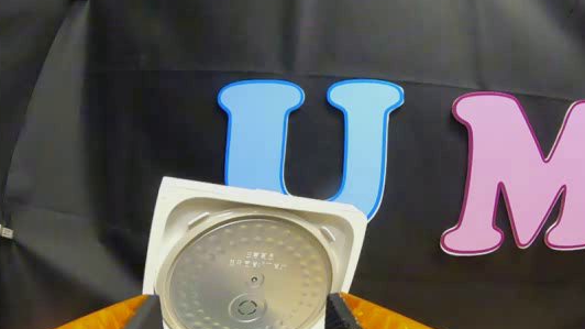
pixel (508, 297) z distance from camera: 51.3 centimeters
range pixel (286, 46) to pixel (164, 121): 29.5 centimeters
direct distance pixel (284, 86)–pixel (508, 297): 61.1 centimeters
